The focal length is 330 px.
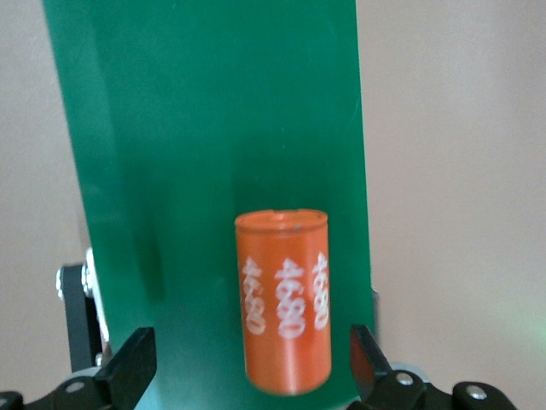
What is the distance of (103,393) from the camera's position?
104mm

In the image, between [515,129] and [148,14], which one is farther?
[515,129]

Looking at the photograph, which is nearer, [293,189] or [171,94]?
[171,94]

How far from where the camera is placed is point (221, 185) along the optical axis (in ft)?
0.558

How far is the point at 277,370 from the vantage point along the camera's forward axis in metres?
0.149

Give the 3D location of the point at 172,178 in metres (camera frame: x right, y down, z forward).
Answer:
(-0.051, -0.015, 0.163)

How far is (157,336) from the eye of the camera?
171 millimetres

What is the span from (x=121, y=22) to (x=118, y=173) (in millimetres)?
68

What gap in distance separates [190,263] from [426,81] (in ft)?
0.812

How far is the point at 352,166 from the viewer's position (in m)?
0.188

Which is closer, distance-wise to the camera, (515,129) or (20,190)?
(20,190)

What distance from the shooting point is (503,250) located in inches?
12.99

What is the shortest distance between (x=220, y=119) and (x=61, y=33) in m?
0.076

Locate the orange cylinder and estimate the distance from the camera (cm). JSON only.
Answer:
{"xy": [284, 301], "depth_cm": 14.3}

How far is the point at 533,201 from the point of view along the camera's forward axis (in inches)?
13.15

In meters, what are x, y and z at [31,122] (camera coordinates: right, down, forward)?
(-0.151, -0.053, 0.203)

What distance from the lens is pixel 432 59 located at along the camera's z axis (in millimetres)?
281

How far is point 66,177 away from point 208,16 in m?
0.137
